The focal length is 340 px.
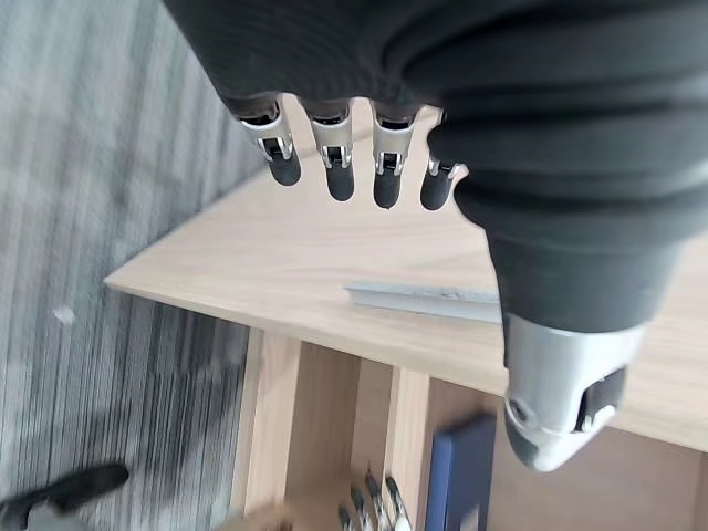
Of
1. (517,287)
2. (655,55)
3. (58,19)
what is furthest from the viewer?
(58,19)

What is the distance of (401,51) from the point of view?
53 millimetres

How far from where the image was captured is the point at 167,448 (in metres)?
0.703

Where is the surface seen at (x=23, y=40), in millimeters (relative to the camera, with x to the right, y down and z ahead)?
(-510, -369, 511)

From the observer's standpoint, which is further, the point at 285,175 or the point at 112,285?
the point at 112,285

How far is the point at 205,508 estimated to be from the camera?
0.769 metres

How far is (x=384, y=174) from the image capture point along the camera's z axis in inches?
6.38

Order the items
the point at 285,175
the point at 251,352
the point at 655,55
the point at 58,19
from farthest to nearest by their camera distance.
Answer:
the point at 251,352
the point at 58,19
the point at 285,175
the point at 655,55

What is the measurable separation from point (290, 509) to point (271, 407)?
0.768 feet

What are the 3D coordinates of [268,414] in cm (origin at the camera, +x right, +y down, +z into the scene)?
(-21.6, 30.1, 80.3)

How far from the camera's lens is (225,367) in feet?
2.571

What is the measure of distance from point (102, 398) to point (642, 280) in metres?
0.783

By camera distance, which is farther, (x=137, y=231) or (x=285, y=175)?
(x=137, y=231)

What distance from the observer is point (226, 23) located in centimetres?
6.2

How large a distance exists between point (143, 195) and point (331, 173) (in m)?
0.620

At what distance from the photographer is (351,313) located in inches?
8.90

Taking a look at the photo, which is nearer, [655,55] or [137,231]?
[655,55]

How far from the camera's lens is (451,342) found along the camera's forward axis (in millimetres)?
174

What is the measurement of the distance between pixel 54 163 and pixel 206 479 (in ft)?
2.213

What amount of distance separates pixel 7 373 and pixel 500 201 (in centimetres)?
74.4

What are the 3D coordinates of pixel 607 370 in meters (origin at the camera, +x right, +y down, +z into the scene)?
(0.047, 0.016, 0.066)

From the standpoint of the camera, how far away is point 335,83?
7.0cm

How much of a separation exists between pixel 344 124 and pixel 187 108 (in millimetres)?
706
